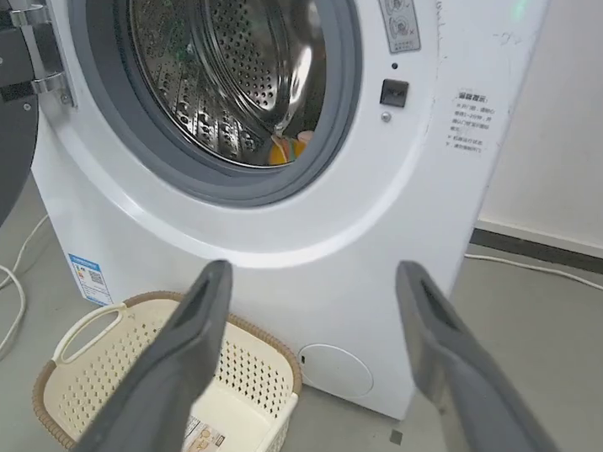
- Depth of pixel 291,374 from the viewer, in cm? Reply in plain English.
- Pixel 291,374 has a depth from the camera of 51.8 cm.
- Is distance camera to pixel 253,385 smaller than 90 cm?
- Yep.
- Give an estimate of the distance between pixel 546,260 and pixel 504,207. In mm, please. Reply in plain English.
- The Euclidean distance from pixel 546,260 to pixel 504,207 measures 161 mm.
